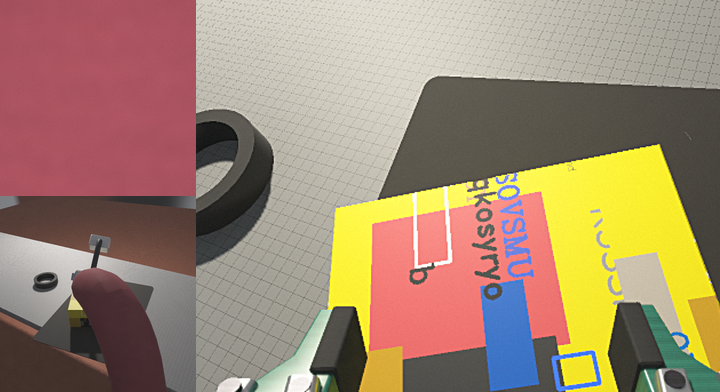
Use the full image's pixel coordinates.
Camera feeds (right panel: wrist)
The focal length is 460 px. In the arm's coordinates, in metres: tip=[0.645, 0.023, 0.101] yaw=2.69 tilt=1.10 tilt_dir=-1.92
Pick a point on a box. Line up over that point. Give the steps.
Box: at (513, 348)
Going straight down, the gripper lands at: (514, 367)
Gap right in the image ≈ -0.001 m
Gap up in the image ≈ 0.006 m
Image right, in the arm's axes = (cos(yaw), sin(yaw)) = (cos(2.69), sin(2.69)) = (-0.900, 0.436)
Image up, in the arm's axes = (-sin(yaw), cos(yaw)) = (-0.436, -0.900)
Move = gap right × image right + gap up × image up = -0.001 × (-0.900, 0.436) + 0.006 × (-0.436, -0.900) = (-0.002, -0.006) m
New position = tip + move = (0.645, 0.023) + (-0.002, -0.006) = (0.643, 0.017) m
Distance to move = √((-0.002)² + (-0.006)²) = 0.006 m
Lined up to begin with (within 0.02 m)? 0.006 < 0.02, so yes
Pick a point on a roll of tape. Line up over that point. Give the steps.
Roll of tape: at (236, 182)
Going straight down, the gripper lands at: (514, 367)
Gap right in the image ≈ -0.197 m
Gap up in the image ≈ 0.143 m
Image right, in the arm's axes = (cos(yaw), sin(yaw)) = (cos(2.69), sin(2.69)) = (-0.900, 0.436)
Image up, in the arm's axes = (-sin(yaw), cos(yaw)) = (-0.436, -0.900)
Move = gap right × image right + gap up × image up = -0.197 × (-0.900, 0.436) + 0.143 × (-0.436, -0.900) = (0.115, -0.215) m
New position = tip + move = (0.645, 0.023) + (0.115, -0.215) = (0.760, -0.192) m
Distance to move = √(0.115² + (-0.215)²) = 0.244 m
Lined up to begin with (within 0.02 m)? 0.244 ≥ 0.02, so no
